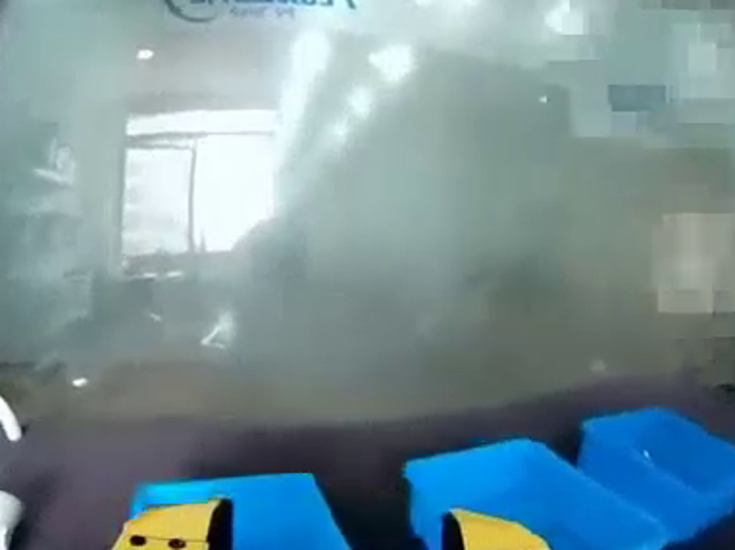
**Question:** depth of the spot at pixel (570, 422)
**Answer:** 49 cm.

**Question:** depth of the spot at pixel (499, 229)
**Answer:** 52 cm.

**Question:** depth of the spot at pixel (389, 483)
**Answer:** 34 cm.

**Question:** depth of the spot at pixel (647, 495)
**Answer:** 24 cm.

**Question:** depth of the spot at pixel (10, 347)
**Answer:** 38 cm.

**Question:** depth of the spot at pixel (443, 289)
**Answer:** 51 cm.

